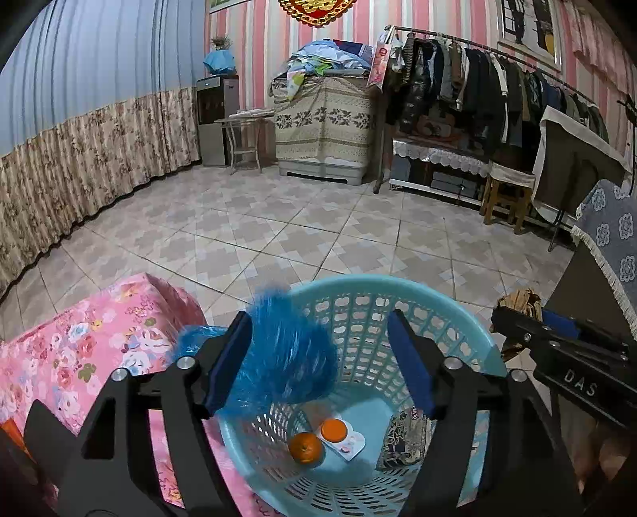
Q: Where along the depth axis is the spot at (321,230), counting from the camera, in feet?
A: 4.3ft
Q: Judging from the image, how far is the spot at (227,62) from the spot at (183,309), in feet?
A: 8.7ft
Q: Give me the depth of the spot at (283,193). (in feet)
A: 5.7ft
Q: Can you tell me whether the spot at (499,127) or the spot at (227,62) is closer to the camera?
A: The spot at (499,127)
